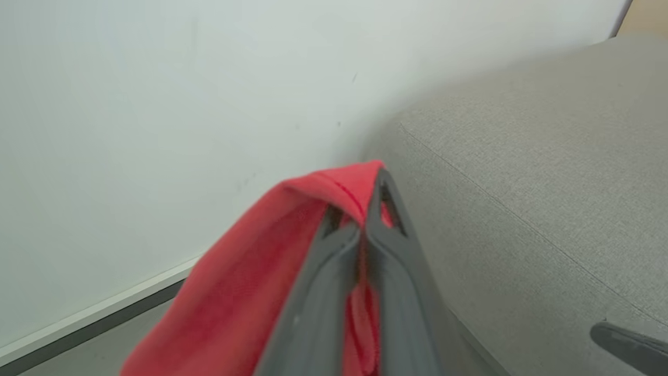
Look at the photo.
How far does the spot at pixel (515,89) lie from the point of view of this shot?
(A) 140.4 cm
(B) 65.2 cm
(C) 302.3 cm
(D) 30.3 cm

B

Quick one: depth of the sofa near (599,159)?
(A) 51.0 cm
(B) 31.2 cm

A

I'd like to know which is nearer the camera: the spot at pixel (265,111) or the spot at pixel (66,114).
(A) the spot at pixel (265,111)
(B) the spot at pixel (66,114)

B

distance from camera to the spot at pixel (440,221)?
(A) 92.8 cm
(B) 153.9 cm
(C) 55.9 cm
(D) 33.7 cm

C

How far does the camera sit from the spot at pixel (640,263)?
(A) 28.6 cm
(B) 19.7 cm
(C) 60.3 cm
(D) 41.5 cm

D

